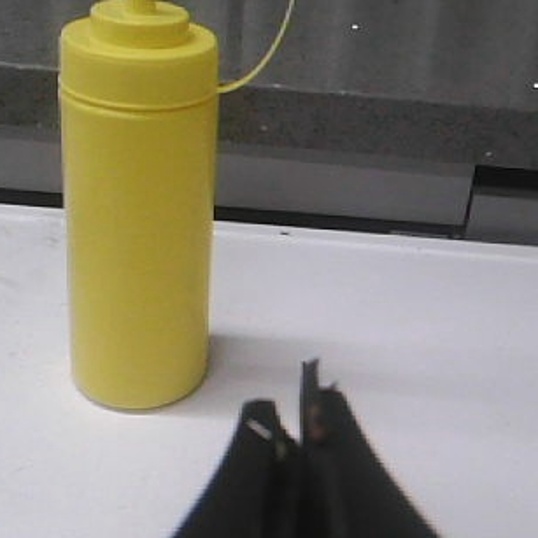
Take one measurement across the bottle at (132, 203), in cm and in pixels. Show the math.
Physical size ≈ 17.5 cm
Edge pixels: (87, 397), (179, 8)
Size in pixels = √((179 - 87)² + (397 - 8)²) = 400 px
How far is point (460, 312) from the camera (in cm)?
48.4
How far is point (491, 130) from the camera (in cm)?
51.7
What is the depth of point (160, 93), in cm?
31.5
